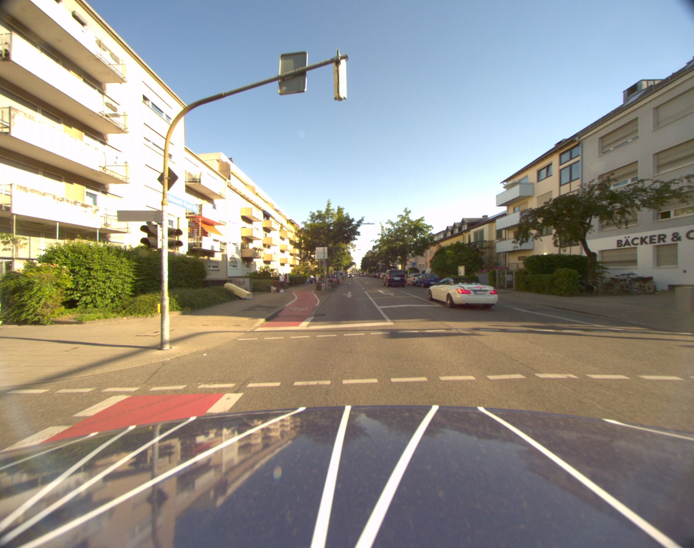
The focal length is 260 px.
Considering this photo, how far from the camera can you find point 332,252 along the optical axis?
98.2ft

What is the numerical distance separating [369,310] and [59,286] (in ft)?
35.8

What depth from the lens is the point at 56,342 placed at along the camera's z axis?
6944mm

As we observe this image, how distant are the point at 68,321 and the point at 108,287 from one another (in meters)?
1.67

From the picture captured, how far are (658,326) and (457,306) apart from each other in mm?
5464

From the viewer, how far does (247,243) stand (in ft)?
110

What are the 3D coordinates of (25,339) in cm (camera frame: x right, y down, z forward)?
(-880, 180, 709)

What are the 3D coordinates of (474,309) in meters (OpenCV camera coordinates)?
(5.33, 1.49, 10.77)

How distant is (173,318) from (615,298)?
66.5 feet

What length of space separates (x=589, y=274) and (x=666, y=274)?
4240 millimetres

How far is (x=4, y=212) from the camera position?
30.7 feet

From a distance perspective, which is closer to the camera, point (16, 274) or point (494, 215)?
point (16, 274)

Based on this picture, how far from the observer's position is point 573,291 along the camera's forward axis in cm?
1385

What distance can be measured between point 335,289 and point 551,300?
705 inches

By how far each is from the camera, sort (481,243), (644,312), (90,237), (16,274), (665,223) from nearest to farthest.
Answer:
(16,274) < (644,312) < (90,237) < (665,223) < (481,243)

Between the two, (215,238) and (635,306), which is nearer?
(635,306)

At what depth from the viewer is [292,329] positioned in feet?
28.2

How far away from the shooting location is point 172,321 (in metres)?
9.77

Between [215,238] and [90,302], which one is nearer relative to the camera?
[90,302]

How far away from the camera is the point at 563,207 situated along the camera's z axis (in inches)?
482

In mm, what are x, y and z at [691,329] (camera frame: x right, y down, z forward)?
(9382, 1521, 6961)

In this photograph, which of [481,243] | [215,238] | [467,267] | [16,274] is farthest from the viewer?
[481,243]

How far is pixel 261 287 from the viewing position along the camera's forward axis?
2098 centimetres
